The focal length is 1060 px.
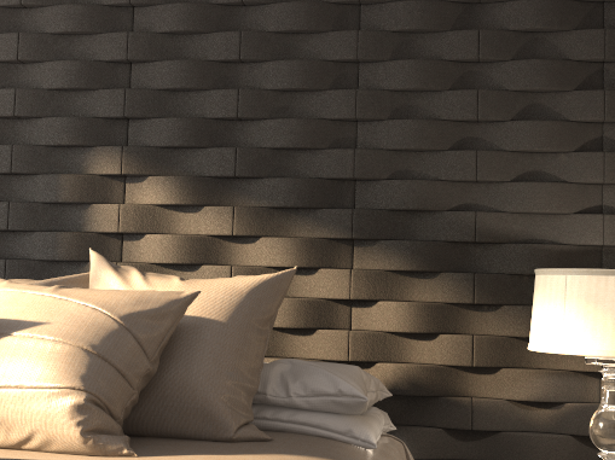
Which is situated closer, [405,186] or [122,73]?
[405,186]

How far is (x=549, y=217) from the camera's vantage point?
3414 millimetres

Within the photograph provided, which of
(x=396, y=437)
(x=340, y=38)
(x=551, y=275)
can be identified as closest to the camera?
(x=551, y=275)

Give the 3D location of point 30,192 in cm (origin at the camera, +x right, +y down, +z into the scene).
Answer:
(-96, -13, 371)

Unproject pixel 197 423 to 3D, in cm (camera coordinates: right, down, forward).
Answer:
(-29, 50, 278)

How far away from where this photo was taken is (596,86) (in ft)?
11.2

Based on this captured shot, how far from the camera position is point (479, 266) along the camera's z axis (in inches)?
136

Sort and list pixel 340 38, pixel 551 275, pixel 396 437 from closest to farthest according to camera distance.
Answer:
pixel 551 275
pixel 396 437
pixel 340 38

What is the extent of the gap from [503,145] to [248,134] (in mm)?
854

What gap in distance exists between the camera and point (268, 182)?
356 cm

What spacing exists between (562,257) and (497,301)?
248 millimetres

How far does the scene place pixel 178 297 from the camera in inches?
110

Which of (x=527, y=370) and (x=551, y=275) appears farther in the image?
(x=527, y=370)

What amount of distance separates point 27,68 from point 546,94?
71.0 inches

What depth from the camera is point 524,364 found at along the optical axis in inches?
134

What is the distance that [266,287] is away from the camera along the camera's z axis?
3.01 meters

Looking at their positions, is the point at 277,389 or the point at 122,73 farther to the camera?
the point at 122,73

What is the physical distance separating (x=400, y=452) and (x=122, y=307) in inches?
40.4

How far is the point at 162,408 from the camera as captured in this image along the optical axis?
280cm

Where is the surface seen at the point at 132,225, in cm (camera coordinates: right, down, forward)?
(-59, -2, 362)

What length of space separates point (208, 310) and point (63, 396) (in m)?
0.53

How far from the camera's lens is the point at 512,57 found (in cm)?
345

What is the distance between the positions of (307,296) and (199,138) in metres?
0.65
